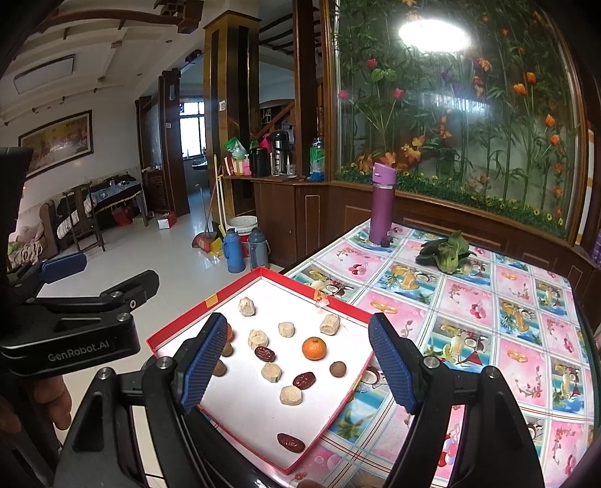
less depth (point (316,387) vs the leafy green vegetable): Point (316,387).
